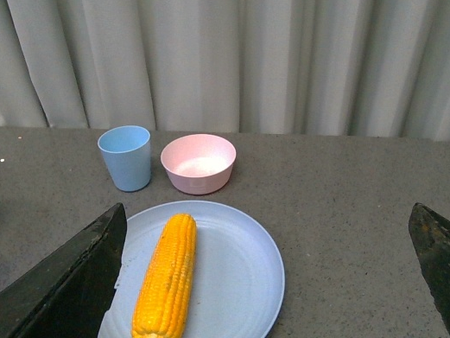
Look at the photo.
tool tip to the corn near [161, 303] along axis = 12.3 cm
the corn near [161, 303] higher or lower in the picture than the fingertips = lower
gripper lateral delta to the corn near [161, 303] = 7.5 cm to the left
